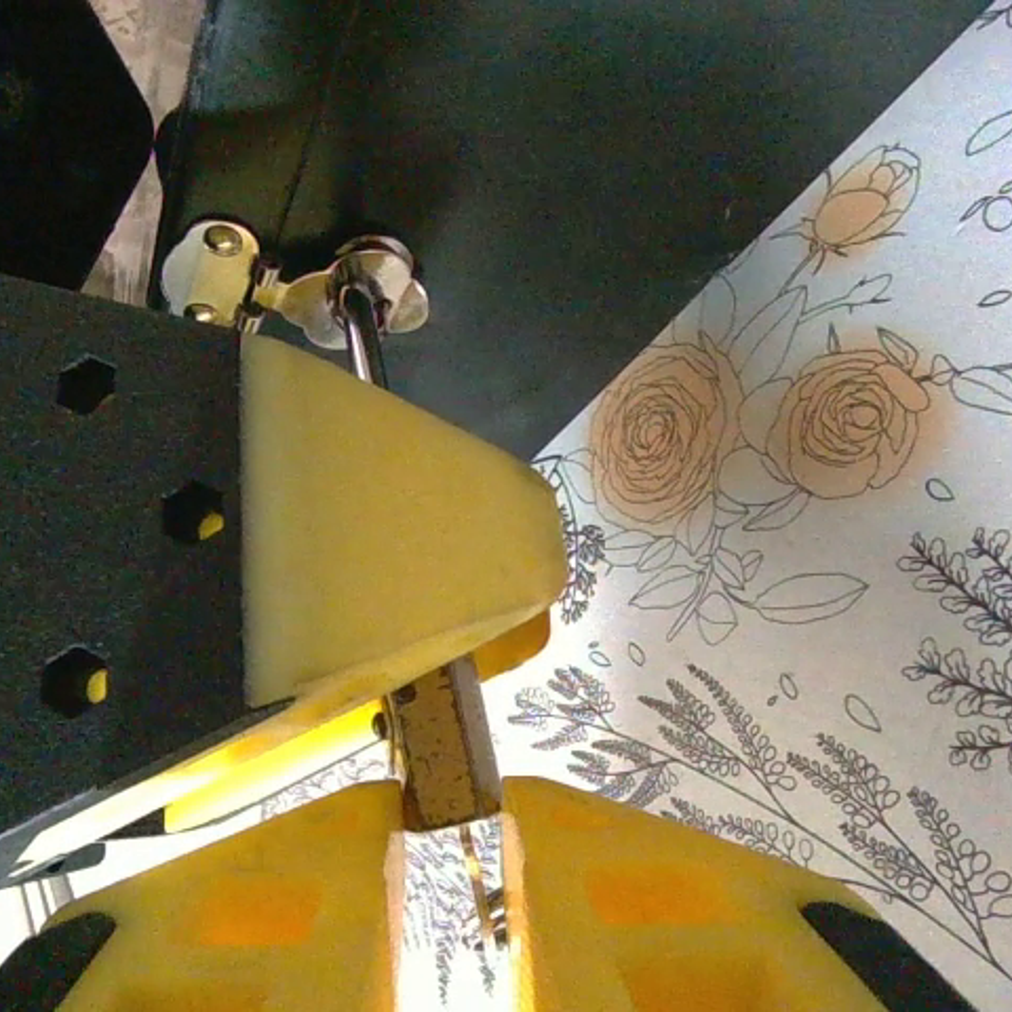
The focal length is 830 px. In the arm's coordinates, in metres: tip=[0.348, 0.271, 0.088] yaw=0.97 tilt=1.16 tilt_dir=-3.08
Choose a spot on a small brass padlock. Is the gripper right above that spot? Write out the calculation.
Small brass padlock: at (439, 747)
Where the gripper would land: (453, 819)
Offset right in the image ≈ 0.006 m
Offset up in the image ≈ 0.008 m
Image right, in the arm's axes = (cos(yaw), sin(yaw)) = (cos(0.97), sin(0.97)) = (0.565, 0.825)
Image up, in the arm's axes = (-sin(yaw), cos(yaw)) = (-0.825, 0.565)
Move = offset right · image right + offset up · image up = 0.006 · (0.565, 0.825) + 0.008 · (-0.825, 0.565) = (-0.003, 0.009) m
Target = tip + move = (0.348, 0.271) + (-0.003, 0.009) = (0.345, 0.280) m
Distance to move = √((-0.003)² + 0.009²) = 0.009 m
Lined up (within 0.02 m)? 0.009 < 0.02, so yes
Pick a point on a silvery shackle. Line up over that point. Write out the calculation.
Silvery shackle: at (361, 317)
Where the gripper would land: (453, 819)
Offset right in the image ≈ -0.011 m
Offset up in the image ≈ 0.071 m
Image right, in the arm's axes = (cos(yaw), sin(yaw)) = (cos(0.97), sin(0.97)) = (0.565, 0.825)
Image up, in the arm's axes = (-sin(yaw), cos(yaw)) = (-0.825, 0.565)
Move = offset right · image right + offset up · image up = -0.011 · (0.565, 0.825) + 0.071 · (-0.825, 0.565) = (-0.065, 0.031) m
Target = tip + move = (0.348, 0.271) + (-0.065, 0.031) = (0.283, 0.302) m
Distance to move = √((-0.065)² + 0.031²) = 0.072 m
Lined up to begin with (within 0.02 m)? 0.072 ≥ 0.02, so no
